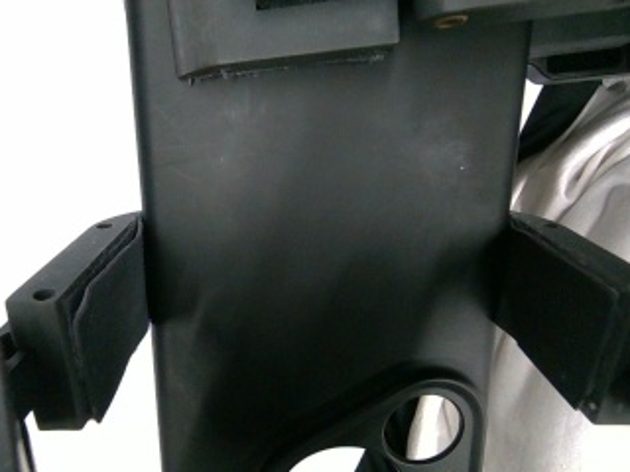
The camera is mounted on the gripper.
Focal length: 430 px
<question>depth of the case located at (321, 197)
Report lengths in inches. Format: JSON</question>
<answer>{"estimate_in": 3.1}</answer>
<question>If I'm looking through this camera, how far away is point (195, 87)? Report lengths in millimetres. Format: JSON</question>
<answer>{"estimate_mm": 73}</answer>
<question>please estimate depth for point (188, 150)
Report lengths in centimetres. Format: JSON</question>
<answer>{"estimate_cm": 7.5}</answer>
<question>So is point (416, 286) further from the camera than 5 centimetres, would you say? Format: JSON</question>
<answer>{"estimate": true}</answer>
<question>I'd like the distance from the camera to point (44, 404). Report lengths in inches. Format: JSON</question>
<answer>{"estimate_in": 2.5}</answer>
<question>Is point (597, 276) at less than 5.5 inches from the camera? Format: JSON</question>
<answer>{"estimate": true}</answer>
